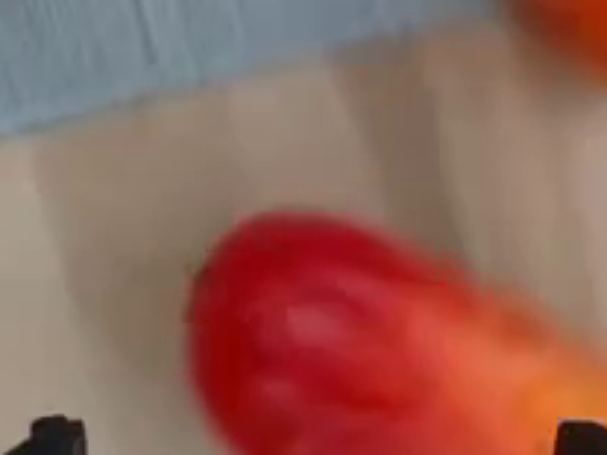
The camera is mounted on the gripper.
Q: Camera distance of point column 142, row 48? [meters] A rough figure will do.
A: 0.21 m
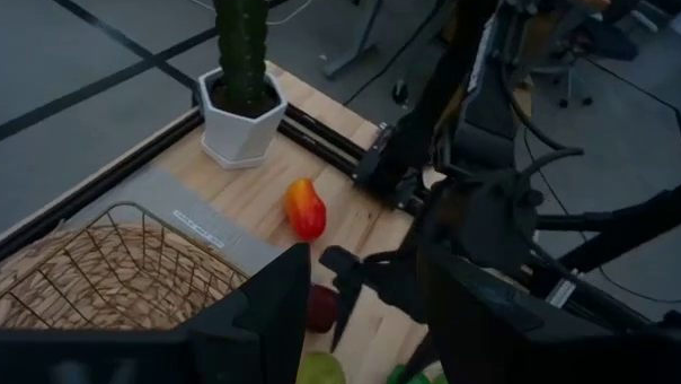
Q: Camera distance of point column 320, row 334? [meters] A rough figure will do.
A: 0.55 m
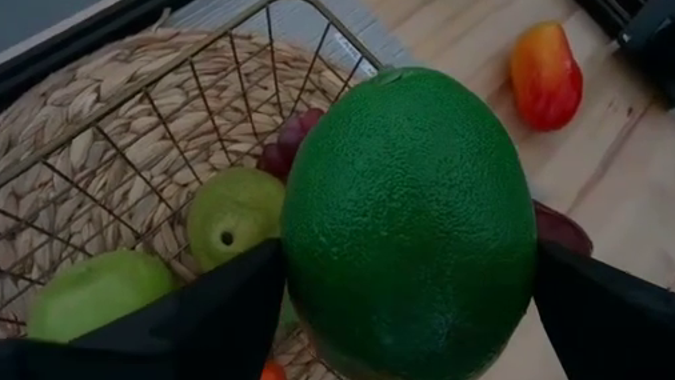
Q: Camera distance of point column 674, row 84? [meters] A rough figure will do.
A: 0.47 m
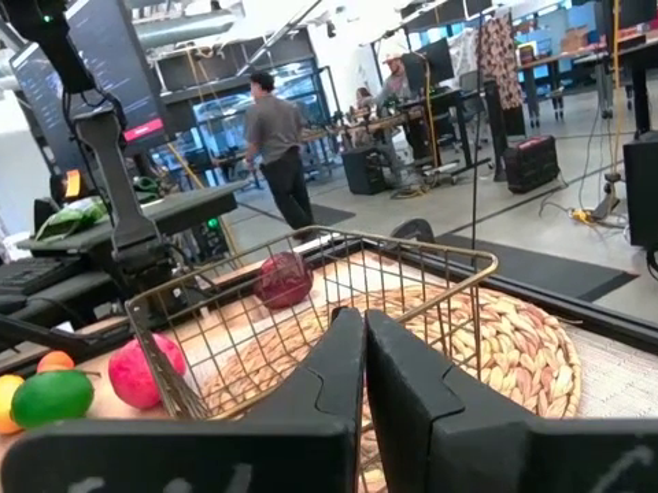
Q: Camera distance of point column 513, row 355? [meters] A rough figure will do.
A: 0.39 m
